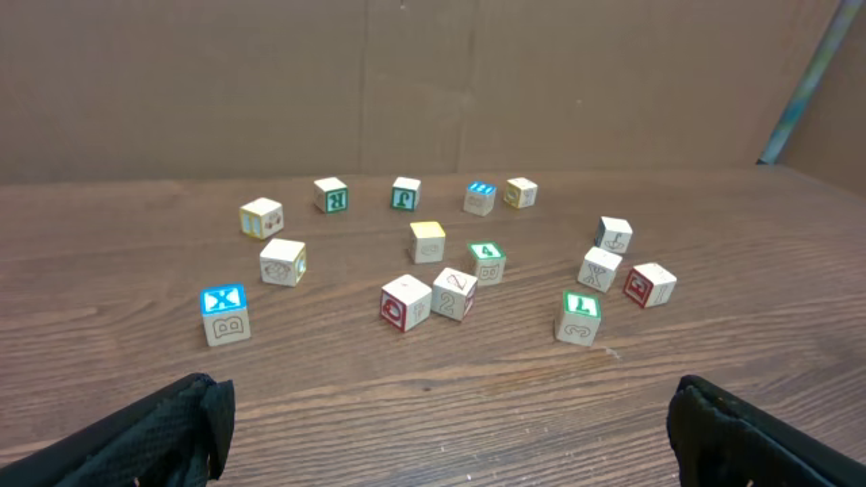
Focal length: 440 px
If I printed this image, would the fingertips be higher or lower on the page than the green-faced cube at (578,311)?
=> The fingertips are lower in the image.
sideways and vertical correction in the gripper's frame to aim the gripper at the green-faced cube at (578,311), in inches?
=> Go 4.6in right and 5.2in down.
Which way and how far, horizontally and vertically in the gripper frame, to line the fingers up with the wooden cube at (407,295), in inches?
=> It's 0.8in left and 4.7in down in the gripper's frame.
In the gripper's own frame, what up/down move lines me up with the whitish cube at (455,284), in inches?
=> Move the gripper 4.7in down.
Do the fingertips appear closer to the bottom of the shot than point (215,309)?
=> Yes.
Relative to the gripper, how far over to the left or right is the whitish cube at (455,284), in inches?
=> Just about 0.7in right.
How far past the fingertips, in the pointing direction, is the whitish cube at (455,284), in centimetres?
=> Roughly 24.6cm ahead of the tips.
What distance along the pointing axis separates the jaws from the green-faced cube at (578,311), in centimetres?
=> 22.4cm in the pointing direction.
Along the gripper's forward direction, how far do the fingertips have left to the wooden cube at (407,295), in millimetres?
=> Roughly 226mm.
